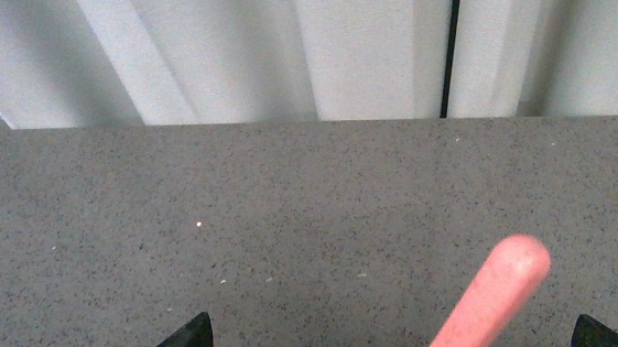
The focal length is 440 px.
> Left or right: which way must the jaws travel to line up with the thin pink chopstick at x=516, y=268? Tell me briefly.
With the gripper as reference, the thin pink chopstick at x=516, y=268 sits to the right.
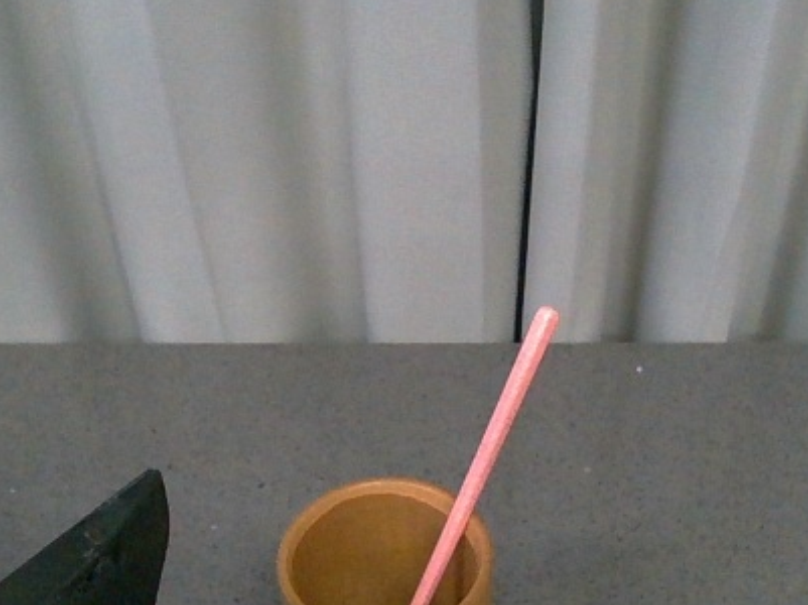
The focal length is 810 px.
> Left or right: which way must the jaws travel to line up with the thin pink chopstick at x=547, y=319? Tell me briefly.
With the gripper as reference, the thin pink chopstick at x=547, y=319 sits to the right.
